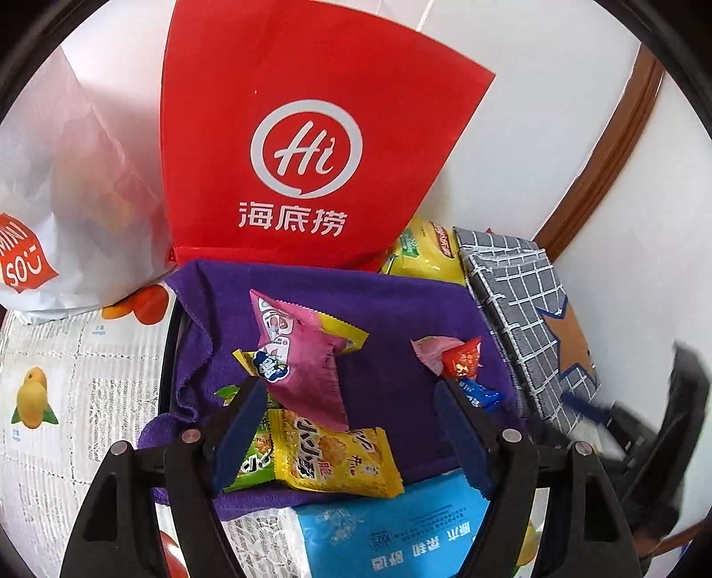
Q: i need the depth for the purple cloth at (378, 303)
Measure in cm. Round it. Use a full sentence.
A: The camera sees the purple cloth at (378, 303) at a depth of 31 cm.
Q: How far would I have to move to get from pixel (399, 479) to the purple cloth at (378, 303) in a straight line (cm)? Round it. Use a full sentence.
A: Measured in 3D, the distance from pixel (399, 479) to the purple cloth at (378, 303) is 20 cm.
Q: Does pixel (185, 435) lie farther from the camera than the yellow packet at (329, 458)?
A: no
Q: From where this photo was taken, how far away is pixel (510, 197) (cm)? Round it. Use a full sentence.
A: Along the camera's viewing axis, pixel (510, 197) is 42 cm out.
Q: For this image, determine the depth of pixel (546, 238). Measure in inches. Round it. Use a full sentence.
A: Pixel (546, 238) has a depth from the camera of 20 in.
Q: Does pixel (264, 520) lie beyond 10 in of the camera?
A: no
